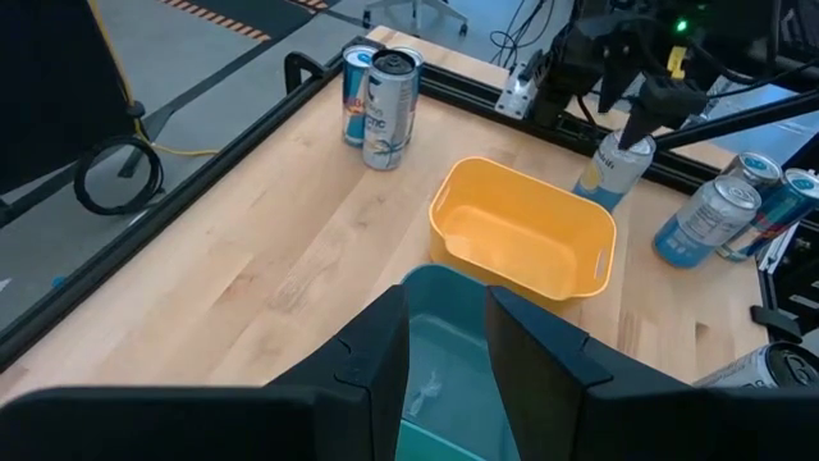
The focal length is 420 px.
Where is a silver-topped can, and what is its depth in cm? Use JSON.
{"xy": [718, 211], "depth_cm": 50.1}
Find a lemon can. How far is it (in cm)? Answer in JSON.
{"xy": [618, 165], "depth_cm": 53.6}
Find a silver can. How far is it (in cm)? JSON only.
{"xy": [390, 81], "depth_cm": 50.0}
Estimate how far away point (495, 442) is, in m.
0.392
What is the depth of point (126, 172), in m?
1.614
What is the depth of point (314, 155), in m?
0.606
